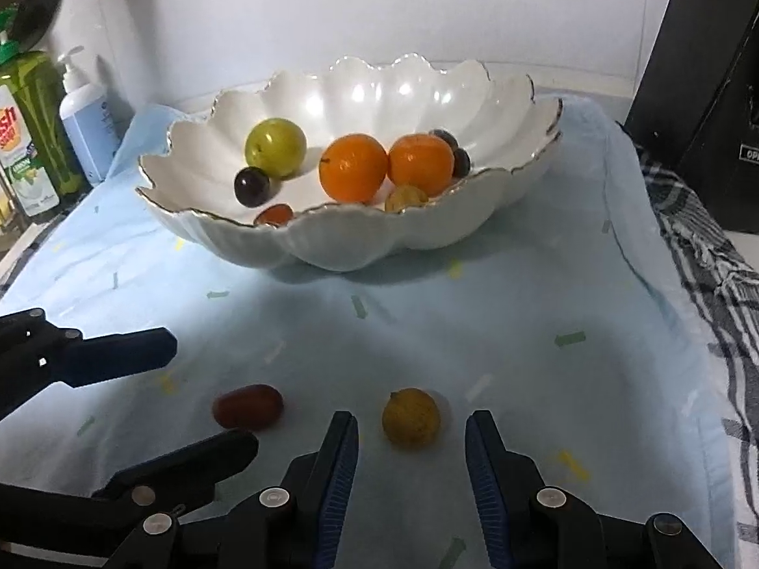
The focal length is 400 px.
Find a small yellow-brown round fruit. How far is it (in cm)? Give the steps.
Pixel: (411, 419)
Edges: (411, 388), (411, 448)
Apparent span = 448 - 388 = 60 px
Actual span ≈ 2.3 cm
Depth = focal length · actual span / apparent span = 400 · 2.3 / 60 = 15.3 cm
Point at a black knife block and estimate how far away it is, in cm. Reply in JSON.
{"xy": [710, 62], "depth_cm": 17.8}
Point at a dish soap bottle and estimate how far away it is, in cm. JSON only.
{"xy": [93, 147], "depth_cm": 32.4}
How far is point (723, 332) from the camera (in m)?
0.17
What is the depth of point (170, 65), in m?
0.33
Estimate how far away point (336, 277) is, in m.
0.21
